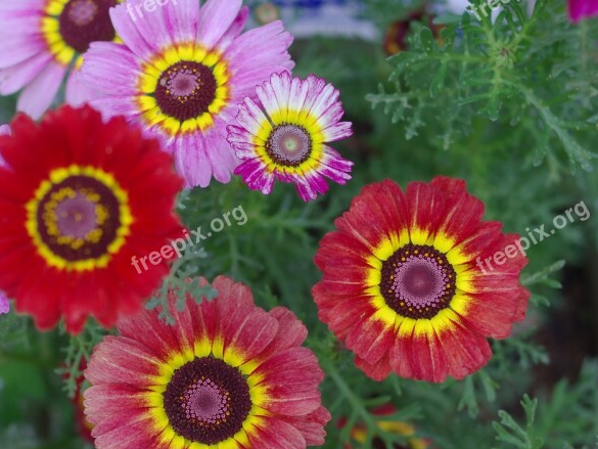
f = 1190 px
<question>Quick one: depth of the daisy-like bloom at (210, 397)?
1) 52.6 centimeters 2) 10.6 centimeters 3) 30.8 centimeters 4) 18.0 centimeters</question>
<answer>3)</answer>
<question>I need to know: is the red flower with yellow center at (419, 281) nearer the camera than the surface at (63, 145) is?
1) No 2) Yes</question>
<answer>1)</answer>
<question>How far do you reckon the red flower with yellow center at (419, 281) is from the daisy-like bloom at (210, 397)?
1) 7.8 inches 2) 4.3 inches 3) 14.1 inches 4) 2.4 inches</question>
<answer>4)</answer>
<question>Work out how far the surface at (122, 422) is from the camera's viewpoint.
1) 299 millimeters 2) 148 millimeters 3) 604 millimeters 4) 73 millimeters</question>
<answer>1)</answer>
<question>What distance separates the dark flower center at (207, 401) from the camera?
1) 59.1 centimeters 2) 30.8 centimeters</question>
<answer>2)</answer>
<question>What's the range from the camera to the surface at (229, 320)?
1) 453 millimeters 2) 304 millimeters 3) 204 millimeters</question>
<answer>2)</answer>
